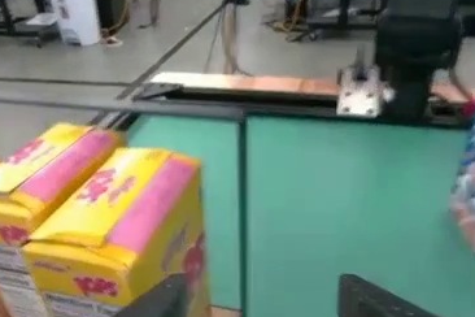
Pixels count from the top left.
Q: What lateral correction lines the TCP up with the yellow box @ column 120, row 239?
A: 4.6 centimeters to the left
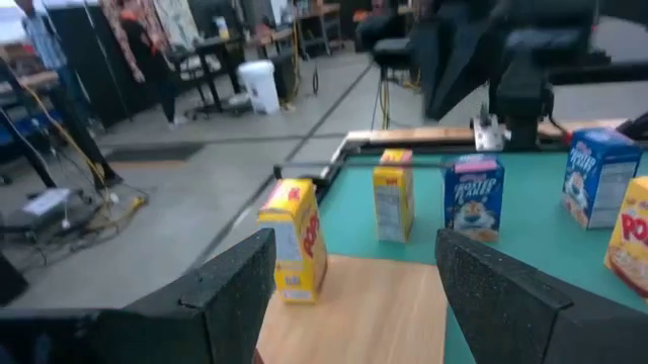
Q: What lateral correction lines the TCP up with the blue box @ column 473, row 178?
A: 17.4 centimeters to the right
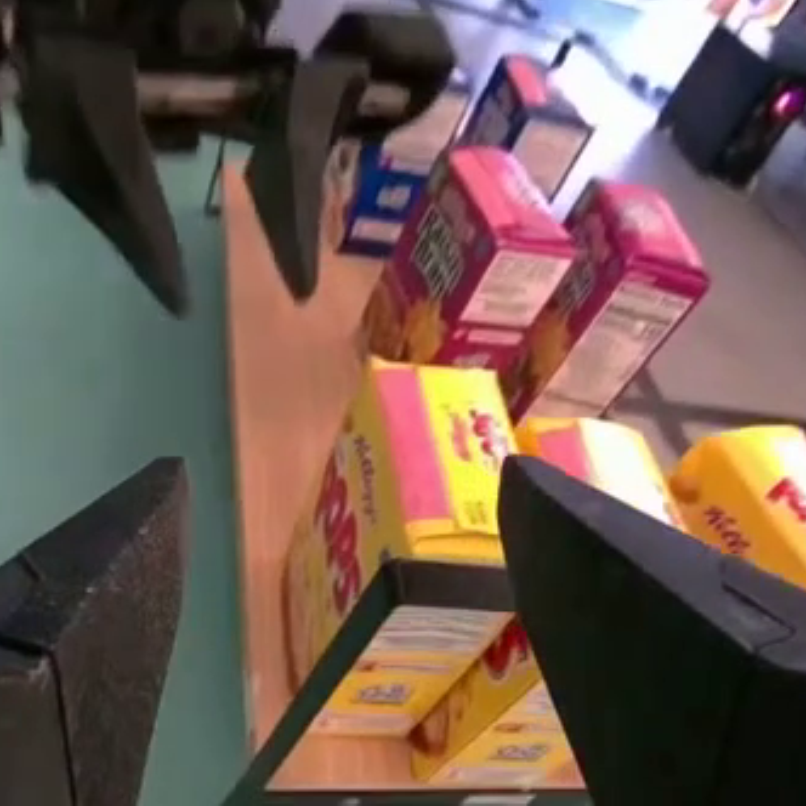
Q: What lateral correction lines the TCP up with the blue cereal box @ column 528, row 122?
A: 11.9 centimeters to the right
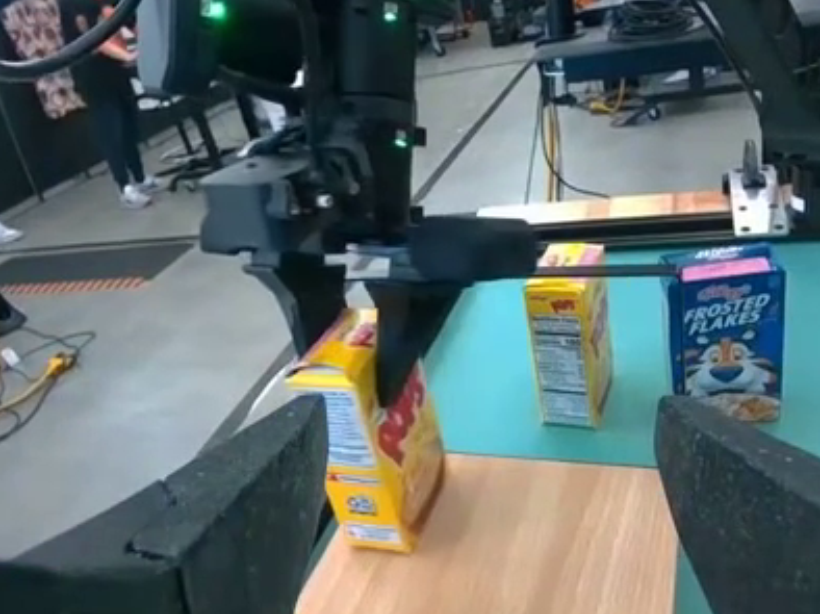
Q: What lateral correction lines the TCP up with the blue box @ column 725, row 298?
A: 17.6 centimeters to the right
